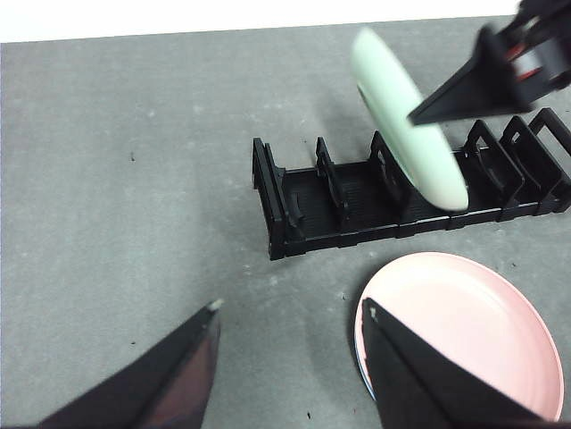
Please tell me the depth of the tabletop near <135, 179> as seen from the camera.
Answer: 510 mm.
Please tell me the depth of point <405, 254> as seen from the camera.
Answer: 483 mm.
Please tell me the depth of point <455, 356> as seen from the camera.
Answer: 412 mm.
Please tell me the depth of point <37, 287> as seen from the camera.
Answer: 418 mm.
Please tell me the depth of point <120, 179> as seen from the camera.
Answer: 508 mm.
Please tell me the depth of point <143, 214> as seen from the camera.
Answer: 482 mm.
